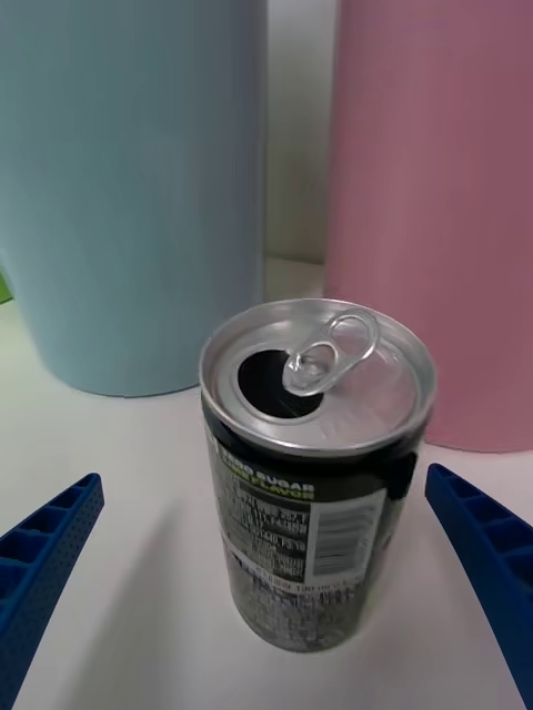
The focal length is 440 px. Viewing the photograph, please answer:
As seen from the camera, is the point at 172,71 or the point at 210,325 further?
the point at 210,325

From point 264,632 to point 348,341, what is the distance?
0.100 meters

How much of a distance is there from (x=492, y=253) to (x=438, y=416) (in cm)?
8.0

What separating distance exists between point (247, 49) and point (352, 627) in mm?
217

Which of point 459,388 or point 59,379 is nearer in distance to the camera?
point 459,388

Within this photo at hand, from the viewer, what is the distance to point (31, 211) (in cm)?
17.9

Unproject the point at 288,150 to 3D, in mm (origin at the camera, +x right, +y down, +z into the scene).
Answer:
(20, -156, 325)

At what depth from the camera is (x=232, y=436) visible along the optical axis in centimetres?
8.6

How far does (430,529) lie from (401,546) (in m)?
0.015

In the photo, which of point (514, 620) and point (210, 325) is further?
point (210, 325)

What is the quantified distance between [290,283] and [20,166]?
0.681ft

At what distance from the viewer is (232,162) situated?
0.192 m

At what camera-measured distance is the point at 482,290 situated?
156mm

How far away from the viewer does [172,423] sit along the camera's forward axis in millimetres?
224

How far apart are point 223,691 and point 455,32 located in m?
0.204

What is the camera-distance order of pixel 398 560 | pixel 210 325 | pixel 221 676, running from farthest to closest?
1. pixel 210 325
2. pixel 398 560
3. pixel 221 676

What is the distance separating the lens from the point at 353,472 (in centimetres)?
8.1

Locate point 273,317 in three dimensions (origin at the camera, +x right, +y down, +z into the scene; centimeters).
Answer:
(0.3, -1.0, 11.0)

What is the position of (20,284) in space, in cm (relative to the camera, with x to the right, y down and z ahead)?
(-11.8, -3.6, 21.3)

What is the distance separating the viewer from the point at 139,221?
183mm

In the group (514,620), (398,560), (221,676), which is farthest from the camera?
(398,560)

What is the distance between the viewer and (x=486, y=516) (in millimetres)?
120

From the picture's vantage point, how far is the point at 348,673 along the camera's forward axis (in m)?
0.136
